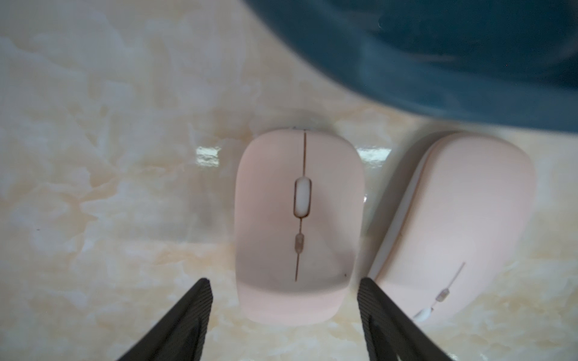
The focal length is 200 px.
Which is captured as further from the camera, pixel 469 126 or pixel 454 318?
pixel 454 318

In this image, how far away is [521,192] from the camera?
0.287 ft

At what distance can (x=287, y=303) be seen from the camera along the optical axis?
9.7cm

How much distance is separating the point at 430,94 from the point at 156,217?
142mm

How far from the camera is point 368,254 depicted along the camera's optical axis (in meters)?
0.119

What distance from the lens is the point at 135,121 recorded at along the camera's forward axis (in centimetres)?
9.0

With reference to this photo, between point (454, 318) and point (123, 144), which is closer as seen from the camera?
point (123, 144)

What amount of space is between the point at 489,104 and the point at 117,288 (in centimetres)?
21.7

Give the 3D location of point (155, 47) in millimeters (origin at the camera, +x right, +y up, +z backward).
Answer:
(-53, 48, -81)

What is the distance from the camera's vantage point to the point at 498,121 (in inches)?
3.74

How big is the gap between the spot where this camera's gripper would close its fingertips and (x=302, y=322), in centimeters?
2.6

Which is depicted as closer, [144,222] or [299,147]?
[299,147]

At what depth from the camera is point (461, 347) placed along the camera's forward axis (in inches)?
6.11

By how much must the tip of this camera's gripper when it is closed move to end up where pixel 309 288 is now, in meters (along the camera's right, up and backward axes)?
(0.010, 0.003, 0.004)

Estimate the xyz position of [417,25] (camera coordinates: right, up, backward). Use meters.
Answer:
(0.049, 0.053, -0.076)

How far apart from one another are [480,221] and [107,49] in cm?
16.9

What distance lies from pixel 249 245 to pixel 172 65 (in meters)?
0.076

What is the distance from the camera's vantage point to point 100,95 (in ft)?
0.282

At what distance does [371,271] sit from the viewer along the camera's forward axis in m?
0.112

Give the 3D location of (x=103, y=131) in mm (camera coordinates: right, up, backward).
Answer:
(-82, 19, -90)

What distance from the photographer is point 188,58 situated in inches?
3.24

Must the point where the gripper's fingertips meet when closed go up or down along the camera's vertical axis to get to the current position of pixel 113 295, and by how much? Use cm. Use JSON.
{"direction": "down", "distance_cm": 1.9}

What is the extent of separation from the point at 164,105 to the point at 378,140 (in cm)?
9.8

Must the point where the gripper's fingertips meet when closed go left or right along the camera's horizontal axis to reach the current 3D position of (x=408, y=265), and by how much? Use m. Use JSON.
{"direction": "right", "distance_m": 0.056}

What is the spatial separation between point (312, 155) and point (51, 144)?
4.64 inches

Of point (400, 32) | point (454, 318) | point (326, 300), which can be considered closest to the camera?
point (400, 32)

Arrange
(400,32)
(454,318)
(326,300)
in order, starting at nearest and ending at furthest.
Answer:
(400,32), (326,300), (454,318)
